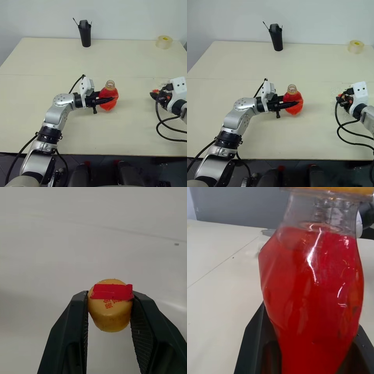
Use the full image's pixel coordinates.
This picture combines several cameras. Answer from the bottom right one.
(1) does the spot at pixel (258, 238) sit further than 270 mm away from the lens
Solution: yes
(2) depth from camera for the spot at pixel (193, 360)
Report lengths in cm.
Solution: Around 17.9 cm.
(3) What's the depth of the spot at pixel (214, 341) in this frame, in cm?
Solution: 20.0 cm, roughly.
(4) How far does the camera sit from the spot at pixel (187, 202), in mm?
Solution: Approximately 706 mm.
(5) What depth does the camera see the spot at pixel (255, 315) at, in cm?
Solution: Depth: 7.0 cm.
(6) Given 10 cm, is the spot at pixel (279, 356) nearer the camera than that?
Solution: yes
